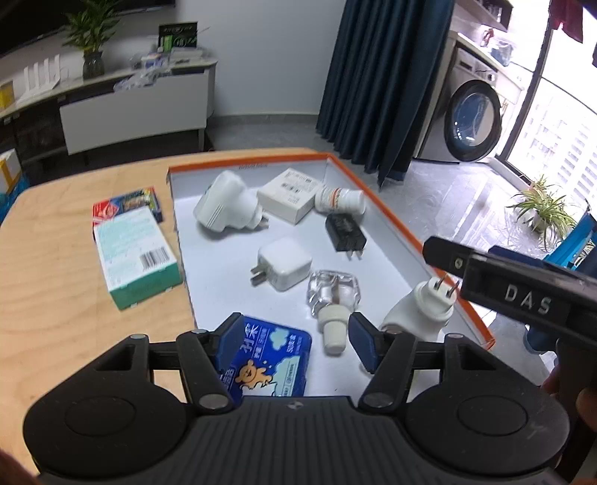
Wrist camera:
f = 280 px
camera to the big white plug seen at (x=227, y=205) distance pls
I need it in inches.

about 11 in

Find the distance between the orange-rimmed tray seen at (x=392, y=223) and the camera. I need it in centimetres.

about 31 cm

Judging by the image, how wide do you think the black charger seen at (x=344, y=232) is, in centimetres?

about 4 cm

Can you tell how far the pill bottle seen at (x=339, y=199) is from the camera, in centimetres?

about 33 cm

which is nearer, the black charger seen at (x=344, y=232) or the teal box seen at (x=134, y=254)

the teal box

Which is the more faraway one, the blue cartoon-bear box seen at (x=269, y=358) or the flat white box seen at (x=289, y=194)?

the flat white box

